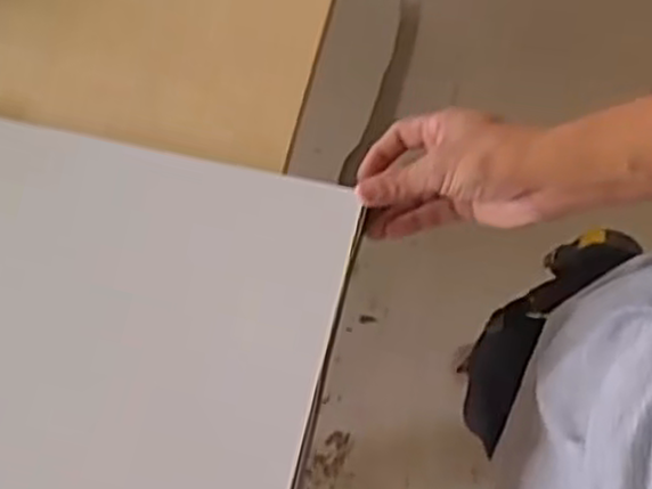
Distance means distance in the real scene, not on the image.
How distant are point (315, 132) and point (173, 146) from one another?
0.95 meters

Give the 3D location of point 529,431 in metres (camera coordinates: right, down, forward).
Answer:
(0.122, 0.112, 0.508)

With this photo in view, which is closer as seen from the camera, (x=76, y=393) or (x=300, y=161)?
(x=76, y=393)

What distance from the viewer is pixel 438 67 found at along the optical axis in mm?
1661

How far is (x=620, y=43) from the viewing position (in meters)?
1.90

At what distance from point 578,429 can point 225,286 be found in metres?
0.29

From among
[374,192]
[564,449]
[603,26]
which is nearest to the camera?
[564,449]

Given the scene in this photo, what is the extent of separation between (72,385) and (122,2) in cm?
30.5

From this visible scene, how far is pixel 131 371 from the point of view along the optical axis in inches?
25.05

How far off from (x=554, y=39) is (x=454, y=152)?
1.52m

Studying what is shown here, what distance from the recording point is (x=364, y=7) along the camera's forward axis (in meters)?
1.51

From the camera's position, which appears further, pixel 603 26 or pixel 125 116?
pixel 603 26

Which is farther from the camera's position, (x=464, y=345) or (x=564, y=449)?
(x=464, y=345)

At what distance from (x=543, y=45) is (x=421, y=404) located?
0.98m

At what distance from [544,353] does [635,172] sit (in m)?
0.14

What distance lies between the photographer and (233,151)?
538 mm

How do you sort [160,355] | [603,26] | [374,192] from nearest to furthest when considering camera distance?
[374,192] < [160,355] < [603,26]

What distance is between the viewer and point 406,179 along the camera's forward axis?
1.665 feet

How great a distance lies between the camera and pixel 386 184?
512mm

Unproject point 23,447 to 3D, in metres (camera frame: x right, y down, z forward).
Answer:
(-0.226, 0.151, 0.589)

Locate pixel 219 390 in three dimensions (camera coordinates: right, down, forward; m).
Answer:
(-0.085, 0.115, 0.636)

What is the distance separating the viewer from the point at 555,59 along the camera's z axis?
73.15 inches

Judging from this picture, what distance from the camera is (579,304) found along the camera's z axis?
1.780ft
